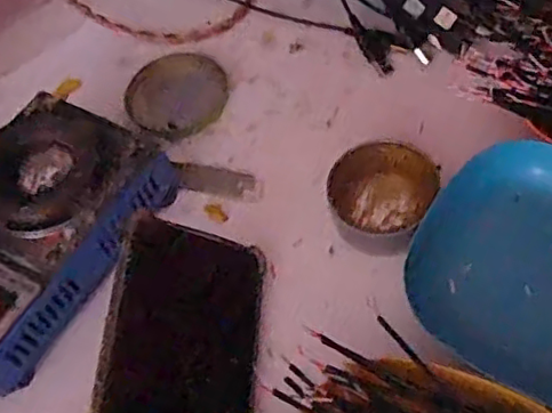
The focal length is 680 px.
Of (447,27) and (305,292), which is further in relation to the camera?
(447,27)

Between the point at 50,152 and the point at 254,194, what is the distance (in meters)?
0.117

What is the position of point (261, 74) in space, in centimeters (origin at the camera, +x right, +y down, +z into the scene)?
(-0.9, -9.3, 48.7)

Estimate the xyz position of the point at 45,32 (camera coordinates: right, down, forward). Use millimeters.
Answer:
(-164, -127, 526)

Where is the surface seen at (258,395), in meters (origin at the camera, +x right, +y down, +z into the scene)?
(-0.007, 0.088, 0.330)

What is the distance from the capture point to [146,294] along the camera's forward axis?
0.362m

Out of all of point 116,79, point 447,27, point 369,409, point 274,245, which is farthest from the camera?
point 116,79

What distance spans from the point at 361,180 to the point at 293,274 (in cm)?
6.6

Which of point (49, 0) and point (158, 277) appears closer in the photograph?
point (158, 277)

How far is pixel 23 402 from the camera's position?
0.403 meters

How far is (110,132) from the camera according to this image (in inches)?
16.59

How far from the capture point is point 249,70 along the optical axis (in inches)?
19.27

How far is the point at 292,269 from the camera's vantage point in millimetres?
388

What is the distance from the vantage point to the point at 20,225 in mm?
398

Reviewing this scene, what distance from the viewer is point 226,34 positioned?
1.637 ft

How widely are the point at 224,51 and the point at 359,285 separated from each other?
0.215 metres

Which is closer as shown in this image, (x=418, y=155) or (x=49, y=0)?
(x=418, y=155)

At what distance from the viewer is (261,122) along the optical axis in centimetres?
46.9

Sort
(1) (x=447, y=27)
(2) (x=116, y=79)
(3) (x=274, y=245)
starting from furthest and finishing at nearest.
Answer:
(2) (x=116, y=79), (1) (x=447, y=27), (3) (x=274, y=245)

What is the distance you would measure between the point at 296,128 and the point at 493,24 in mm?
150

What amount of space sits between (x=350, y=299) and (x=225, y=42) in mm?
229

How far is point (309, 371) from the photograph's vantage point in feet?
1.088

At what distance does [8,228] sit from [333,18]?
248 mm
